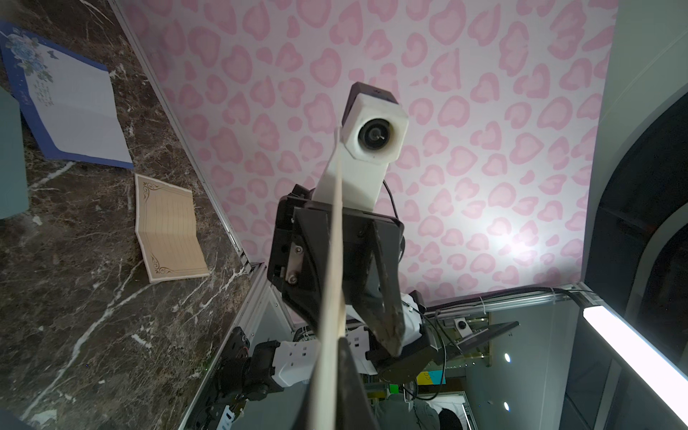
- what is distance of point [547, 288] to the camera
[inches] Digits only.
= 28.0
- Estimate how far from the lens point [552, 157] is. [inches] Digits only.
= 23.2
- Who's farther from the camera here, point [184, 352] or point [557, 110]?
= point [557, 110]
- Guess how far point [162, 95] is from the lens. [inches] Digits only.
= 20.8
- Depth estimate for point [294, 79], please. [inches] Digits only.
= 21.8
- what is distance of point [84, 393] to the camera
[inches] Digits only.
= 11.8
